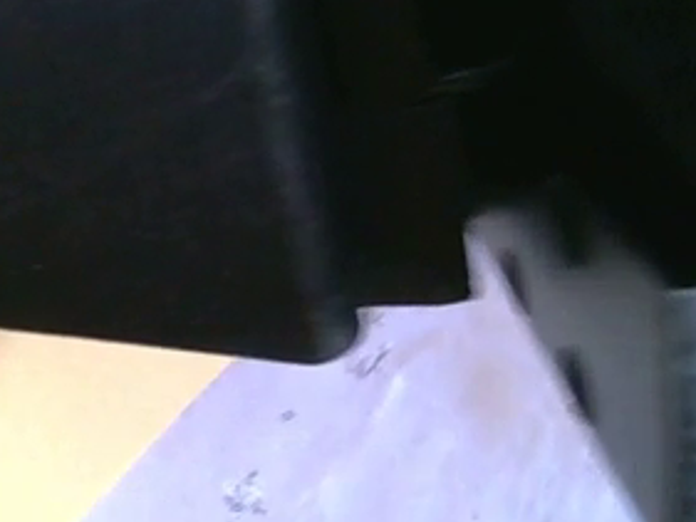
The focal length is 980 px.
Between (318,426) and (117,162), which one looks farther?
(318,426)

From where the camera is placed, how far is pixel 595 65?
71 mm

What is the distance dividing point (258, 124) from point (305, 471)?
4.42 inches

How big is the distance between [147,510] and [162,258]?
80 mm

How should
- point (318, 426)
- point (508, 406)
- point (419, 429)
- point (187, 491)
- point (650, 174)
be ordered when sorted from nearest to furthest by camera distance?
point (650, 174) → point (187, 491) → point (318, 426) → point (419, 429) → point (508, 406)

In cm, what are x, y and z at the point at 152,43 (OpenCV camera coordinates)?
(-1.4, -1.5, 6.7)

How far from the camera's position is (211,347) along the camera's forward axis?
0.08m

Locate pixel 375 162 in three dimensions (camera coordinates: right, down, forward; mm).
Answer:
(2, -8, 80)

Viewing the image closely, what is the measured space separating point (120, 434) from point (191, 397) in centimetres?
1.5

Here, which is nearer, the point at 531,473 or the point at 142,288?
the point at 142,288

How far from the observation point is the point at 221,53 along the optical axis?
68mm

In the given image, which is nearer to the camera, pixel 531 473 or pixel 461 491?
pixel 461 491

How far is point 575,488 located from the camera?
0.26m

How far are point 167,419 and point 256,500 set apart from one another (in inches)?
1.01

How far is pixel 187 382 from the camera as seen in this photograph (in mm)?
150

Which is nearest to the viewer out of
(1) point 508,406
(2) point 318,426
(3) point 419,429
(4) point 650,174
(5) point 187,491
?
(4) point 650,174

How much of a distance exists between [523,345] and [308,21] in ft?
0.56

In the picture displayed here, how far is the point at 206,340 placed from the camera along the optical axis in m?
0.08

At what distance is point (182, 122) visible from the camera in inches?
2.76

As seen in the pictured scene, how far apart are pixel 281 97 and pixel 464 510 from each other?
16.1cm

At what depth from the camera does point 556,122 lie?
0.256 ft

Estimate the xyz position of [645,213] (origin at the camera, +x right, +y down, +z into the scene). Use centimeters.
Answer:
(1.8, -0.3, 6.5)

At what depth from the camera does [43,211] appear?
2.87 inches
